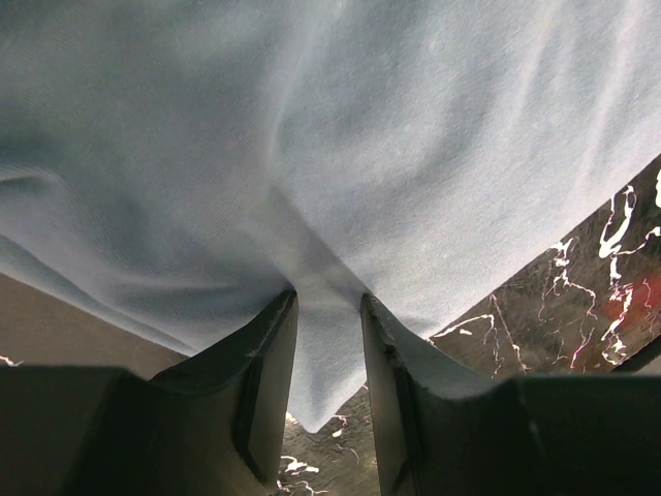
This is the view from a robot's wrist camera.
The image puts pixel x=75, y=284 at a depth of ten centimetres.
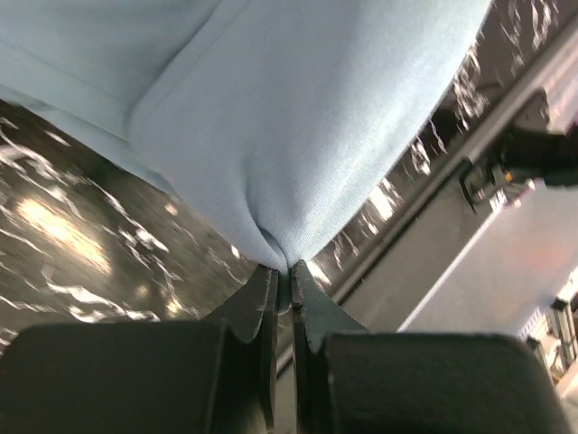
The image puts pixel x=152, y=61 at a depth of twenty-four centimetres.
